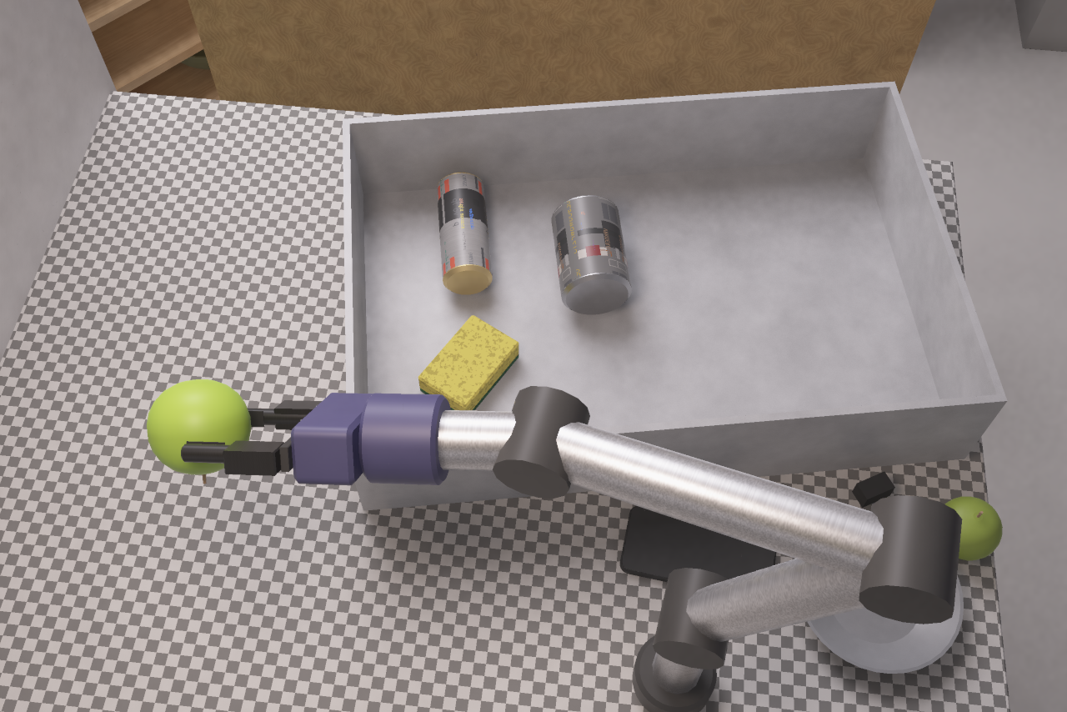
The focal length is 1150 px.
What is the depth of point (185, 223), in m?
1.301
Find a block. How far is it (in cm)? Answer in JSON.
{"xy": [873, 489], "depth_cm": 111.2}
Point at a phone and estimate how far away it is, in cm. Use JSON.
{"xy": [684, 548], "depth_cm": 109.2}
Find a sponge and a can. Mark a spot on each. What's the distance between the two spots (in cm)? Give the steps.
Sponge: at (469, 364), depth ≈ 117.0 cm
Can: at (590, 255), depth ≈ 118.6 cm
Gap in the image plane ≈ 16.7 cm
Depth gap = 118.6 - 117.0 = 1.6 cm
Straight-line distance = √(gap in the image plane² + depth gap²) = √(16.7² + 1.6²) = 16.8 cm
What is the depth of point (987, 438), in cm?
196.6
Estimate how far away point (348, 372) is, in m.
1.062
